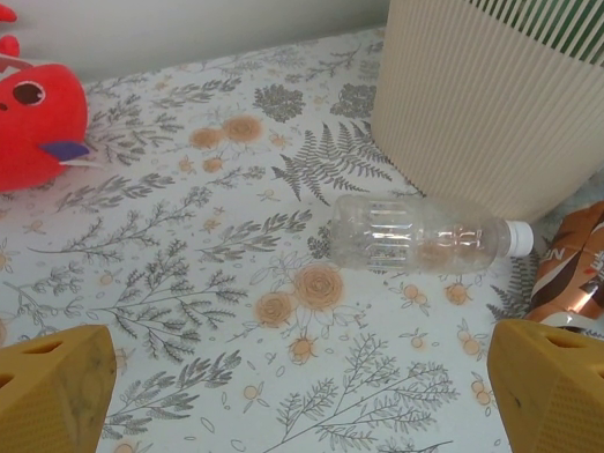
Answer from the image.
Operator: Suppose a fan blew on the red fish plush from the side that faces away from the centre of the picture. Which way would it get pushed, right or left?
Robot: Right.
Operator: Turn this photo 90° to the right: does the white cap at x=521, y=232 end up below or above the red fish plush?
Robot: Below.
Operator: Turn the image a quarter turn anticlockwise: which of the white cap at x=521, y=232 or the red fish plush is then nearer the right-hand edge?
Robot: The white cap.
